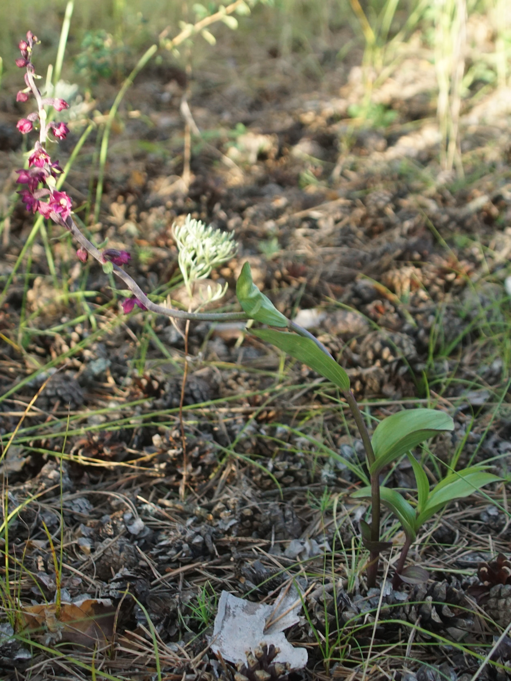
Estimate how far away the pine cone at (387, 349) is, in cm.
125.9
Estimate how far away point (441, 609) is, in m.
1.079
